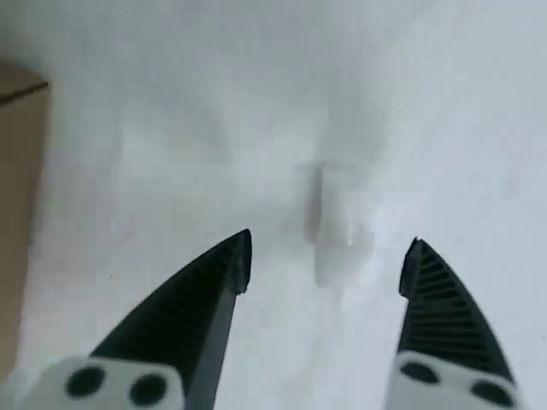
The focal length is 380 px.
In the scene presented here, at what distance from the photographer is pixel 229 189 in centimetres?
14.6

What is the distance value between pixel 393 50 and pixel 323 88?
0.081 feet

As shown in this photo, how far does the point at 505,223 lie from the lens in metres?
0.146

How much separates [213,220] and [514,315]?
0.133 m

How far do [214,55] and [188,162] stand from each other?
0.039 meters

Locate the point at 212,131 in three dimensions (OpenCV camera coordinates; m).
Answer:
(-0.025, -0.026, 0.137)

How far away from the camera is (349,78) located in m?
0.127

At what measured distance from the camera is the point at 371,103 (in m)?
0.131

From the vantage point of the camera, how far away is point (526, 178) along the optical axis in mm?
139

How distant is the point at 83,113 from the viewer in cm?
13.5

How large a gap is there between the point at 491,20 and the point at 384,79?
36 millimetres

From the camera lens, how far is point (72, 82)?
13.1 cm

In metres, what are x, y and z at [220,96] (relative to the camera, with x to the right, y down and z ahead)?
(-0.021, -0.037, 0.131)

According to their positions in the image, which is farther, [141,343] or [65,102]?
[65,102]

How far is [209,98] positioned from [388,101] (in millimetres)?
61

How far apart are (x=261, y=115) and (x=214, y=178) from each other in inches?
1.17

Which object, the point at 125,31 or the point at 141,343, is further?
the point at 125,31

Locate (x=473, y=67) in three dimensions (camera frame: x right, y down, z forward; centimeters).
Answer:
(6.2, -4.4, 12.5)

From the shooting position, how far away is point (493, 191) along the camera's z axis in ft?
0.464

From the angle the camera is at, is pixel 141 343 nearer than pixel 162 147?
Yes

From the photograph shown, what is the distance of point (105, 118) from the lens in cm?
13.6
